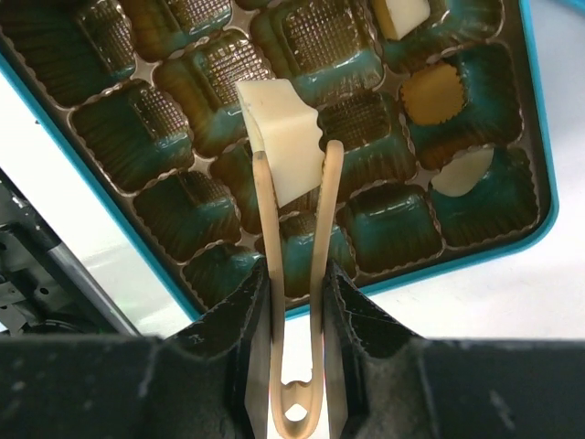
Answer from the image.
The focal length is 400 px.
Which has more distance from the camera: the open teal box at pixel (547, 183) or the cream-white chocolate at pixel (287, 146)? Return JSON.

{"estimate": "open teal box"}

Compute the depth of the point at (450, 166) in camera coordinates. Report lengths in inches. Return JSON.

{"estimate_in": 7.0}

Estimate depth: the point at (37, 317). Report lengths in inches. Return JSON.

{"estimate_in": 11.4}

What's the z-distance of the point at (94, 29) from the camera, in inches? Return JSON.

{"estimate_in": 7.4}

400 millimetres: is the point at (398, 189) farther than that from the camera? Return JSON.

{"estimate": false}

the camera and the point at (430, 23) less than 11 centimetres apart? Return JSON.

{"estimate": false}

